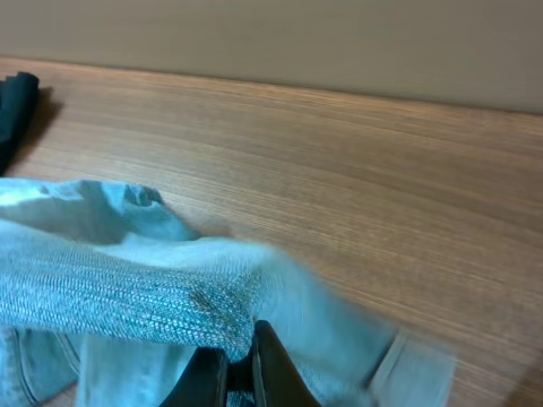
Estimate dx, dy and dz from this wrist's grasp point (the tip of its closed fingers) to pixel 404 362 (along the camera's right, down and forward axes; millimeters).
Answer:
(114, 95, 211)

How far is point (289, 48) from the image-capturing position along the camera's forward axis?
15.23 inches

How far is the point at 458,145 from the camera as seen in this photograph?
0.371 m

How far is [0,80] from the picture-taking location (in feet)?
1.743

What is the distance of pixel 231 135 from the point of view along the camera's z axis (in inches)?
17.02

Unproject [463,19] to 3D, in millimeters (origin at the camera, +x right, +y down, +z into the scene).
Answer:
(151, -146, 299)

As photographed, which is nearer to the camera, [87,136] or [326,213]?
[326,213]

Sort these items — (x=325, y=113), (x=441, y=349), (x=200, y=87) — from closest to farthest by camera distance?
(x=441, y=349) < (x=325, y=113) < (x=200, y=87)

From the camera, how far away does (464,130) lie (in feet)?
1.234

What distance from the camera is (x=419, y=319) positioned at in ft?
1.040

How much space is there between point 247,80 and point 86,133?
23.1 cm

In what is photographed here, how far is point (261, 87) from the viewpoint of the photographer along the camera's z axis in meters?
0.451

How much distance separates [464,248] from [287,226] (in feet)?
0.520

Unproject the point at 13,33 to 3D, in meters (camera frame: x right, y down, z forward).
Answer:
(-0.391, -0.258, 0.523)

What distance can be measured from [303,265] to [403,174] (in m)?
0.133

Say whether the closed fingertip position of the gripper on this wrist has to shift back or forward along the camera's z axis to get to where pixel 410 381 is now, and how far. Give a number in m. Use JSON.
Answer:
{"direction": "forward", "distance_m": 0.204}

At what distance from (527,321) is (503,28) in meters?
0.231

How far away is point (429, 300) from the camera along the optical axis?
0.321 metres

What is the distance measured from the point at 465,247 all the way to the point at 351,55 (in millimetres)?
210

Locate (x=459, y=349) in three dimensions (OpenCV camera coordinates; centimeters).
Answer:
(15.0, 11.7, 30.3)

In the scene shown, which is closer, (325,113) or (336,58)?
(336,58)

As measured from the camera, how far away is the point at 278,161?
0.405 meters

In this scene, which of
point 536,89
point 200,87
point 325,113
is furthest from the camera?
point 200,87

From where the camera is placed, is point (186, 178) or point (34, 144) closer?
point (186, 178)

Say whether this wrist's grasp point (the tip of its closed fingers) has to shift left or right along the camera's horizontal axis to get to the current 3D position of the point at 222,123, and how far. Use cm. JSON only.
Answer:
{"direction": "left", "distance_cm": 5.3}

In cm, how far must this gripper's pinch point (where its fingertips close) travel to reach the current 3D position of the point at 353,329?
24.9

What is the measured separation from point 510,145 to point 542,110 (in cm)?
4.7
